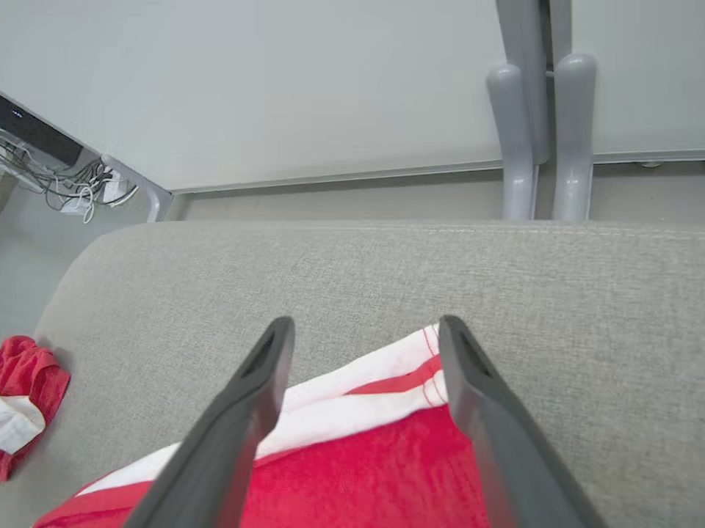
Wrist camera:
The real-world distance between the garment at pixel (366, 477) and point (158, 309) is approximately 0.25 m.
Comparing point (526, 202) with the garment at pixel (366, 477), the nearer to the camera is the garment at pixel (366, 477).
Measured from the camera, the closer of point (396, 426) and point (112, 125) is point (396, 426).
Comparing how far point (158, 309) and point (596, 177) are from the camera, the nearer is point (158, 309).
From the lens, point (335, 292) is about 0.23 m away.
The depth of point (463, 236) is 0.21 m.
